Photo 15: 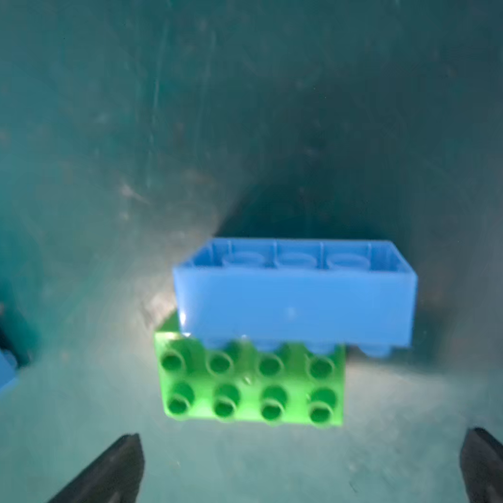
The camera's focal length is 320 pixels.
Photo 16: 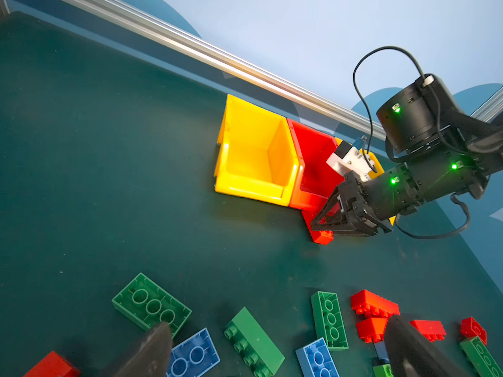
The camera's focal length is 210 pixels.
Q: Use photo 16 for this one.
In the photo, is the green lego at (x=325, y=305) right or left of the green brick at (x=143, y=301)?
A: right
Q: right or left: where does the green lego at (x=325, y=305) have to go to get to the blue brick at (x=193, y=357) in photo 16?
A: left
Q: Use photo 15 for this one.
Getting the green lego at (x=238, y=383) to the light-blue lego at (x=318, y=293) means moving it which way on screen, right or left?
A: right
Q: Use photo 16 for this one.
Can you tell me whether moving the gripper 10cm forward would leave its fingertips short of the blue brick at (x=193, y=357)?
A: no
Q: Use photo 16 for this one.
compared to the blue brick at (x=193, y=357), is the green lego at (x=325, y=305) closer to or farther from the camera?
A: farther
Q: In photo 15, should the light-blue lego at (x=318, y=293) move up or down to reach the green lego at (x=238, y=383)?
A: down
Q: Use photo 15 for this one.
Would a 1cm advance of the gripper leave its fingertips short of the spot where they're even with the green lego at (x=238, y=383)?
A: yes
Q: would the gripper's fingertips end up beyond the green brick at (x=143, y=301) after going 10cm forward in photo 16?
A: yes
